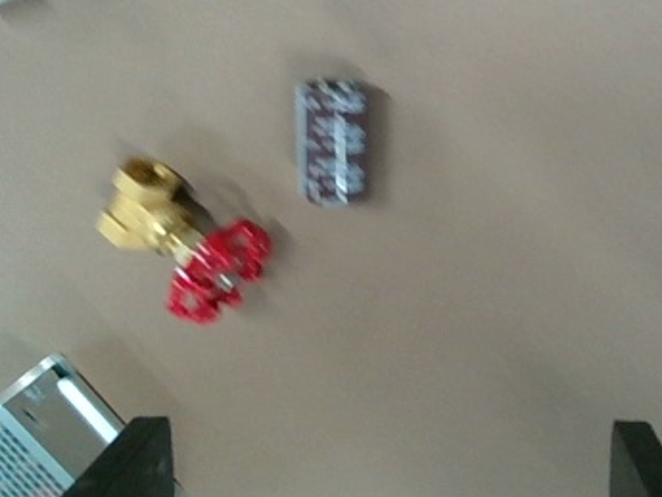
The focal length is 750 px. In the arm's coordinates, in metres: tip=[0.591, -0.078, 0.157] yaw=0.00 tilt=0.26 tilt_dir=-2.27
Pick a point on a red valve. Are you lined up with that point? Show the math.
Red valve: pixel (229, 258)
Spot straight below the gripper: (477, 217)
Offset right in the image ≈ -0.098 m
Offset up in the image ≈ -0.010 m
Image right, in the arm's axes = (cos(yaw), sin(yaw)) = (cos(0.00), sin(0.00)) = (1.000, 0.000)
Image up, in the arm's axes = (-sin(yaw), cos(yaw)) = (0.000, 1.000)
Move = offset right · image right + offset up · image up = -0.098 · (1.000, 0.000) + (-0.010) · (0.000, 1.000) = (-0.098, -0.010) m
Goal = tip + move = (0.591, -0.078) + (-0.098, -0.010) = (0.493, -0.088) m
Distance to move = √((-0.098)² + (-0.010)²) = 0.099 m
Lined up (within 0.02 m)? 0.099 ≥ 0.02, so no
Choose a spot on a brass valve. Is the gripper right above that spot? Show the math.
Brass valve: pixel (144, 217)
Spot straight below the gripper: (477, 217)
Offset right in the image ≈ -0.143 m
Offset up in the image ≈ 0.001 m
Image right, in the arm's axes = (cos(yaw), sin(yaw)) = (cos(0.00), sin(0.00)) = (1.000, 0.000)
Image up, in the arm's axes = (-sin(yaw), cos(yaw)) = (0.000, 1.000)
Move = offset right · image right + offset up · image up = -0.143 · (1.000, 0.000) + 0.001 · (0.000, 1.000) = (-0.143, 0.001) m
Goal = tip + move = (0.591, -0.078) + (-0.143, 0.001) = (0.448, -0.077) m
Distance to move = √((-0.143)² + 0.001²) = 0.143 m
Lined up (within 0.02 m)? 0.143 ≥ 0.02, so no
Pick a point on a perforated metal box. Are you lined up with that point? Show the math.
Perforated metal box: pixel (16, 457)
Spot straight below the gripper: (477, 217)
Offset right in the image ≈ -0.226 m
Offset up in the image ≈ -0.125 m
Image right, in the arm's axes = (cos(yaw), sin(yaw)) = (cos(0.00), sin(0.00)) = (1.000, 0.000)
Image up, in the arm's axes = (-sin(yaw), cos(yaw)) = (0.000, 1.000)
Move = offset right · image right + offset up · image up = -0.226 · (1.000, 0.000) + (-0.125) · (0.000, 1.000) = (-0.226, -0.125) m
Goal = tip + move = (0.591, -0.078) + (-0.226, -0.125) = (0.365, -0.203) m
Distance to move = √((-0.226)² + (-0.125)²) = 0.258 m
Lined up (within 0.02 m)? 0.258 ≥ 0.02, so no
